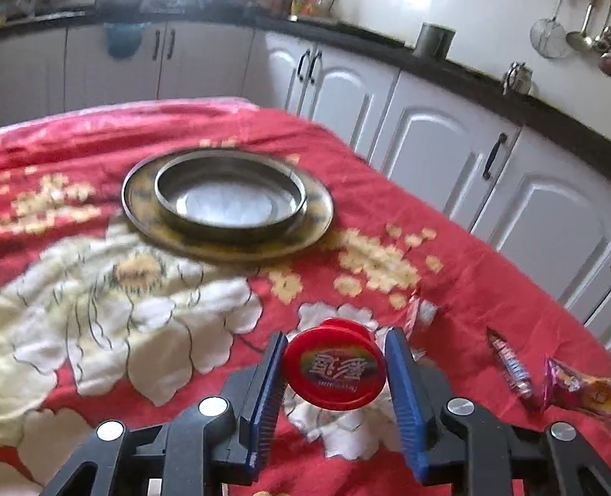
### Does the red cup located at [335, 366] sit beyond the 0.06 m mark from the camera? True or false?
true

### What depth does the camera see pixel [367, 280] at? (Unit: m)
0.277 m

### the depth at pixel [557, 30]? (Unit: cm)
83.0 cm

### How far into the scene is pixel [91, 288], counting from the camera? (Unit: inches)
7.3 in

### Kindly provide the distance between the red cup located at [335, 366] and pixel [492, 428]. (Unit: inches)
2.2 in

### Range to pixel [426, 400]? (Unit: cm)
8.0 cm

